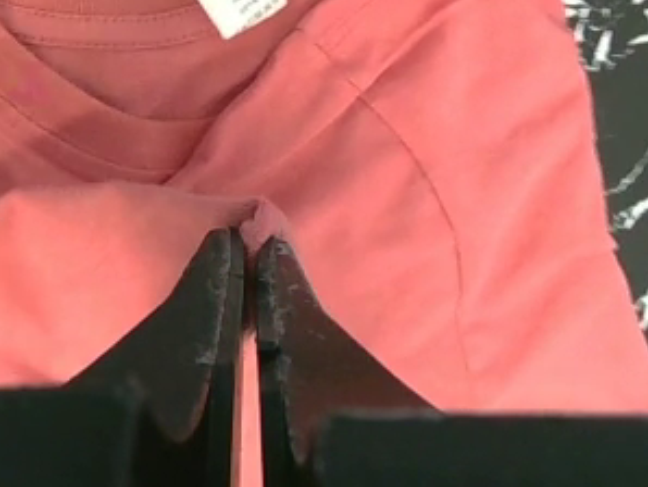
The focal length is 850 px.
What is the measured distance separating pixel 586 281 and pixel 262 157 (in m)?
0.153

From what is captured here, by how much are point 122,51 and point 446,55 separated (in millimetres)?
114

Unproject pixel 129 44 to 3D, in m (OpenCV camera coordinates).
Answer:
(-0.062, -0.063, 0.261)

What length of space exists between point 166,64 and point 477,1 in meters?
0.114

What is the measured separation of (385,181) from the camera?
30.2 cm

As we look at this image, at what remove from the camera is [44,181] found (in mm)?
263

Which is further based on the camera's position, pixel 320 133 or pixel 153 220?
pixel 320 133

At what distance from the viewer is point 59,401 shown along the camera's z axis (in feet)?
0.115

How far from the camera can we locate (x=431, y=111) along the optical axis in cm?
30.2

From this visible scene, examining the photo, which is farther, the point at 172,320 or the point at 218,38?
the point at 218,38

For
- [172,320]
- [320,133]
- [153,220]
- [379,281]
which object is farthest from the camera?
[379,281]

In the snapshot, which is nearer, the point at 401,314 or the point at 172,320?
the point at 172,320

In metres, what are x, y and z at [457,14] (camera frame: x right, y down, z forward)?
(0.047, -0.081, 0.298)

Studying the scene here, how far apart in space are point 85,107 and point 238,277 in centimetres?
15.7

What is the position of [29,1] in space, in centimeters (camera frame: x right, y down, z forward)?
(-8.8, -7.3, 24.3)

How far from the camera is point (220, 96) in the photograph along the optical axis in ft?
0.920

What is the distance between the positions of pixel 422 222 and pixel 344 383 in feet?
0.752

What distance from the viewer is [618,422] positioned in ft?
0.117

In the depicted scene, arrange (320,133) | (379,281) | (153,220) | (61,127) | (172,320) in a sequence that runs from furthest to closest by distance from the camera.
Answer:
(379,281)
(320,133)
(61,127)
(153,220)
(172,320)

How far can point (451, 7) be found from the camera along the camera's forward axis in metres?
0.297

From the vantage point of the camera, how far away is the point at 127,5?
0.257m

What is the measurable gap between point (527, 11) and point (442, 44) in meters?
0.036

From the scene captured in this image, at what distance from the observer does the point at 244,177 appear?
0.288 m
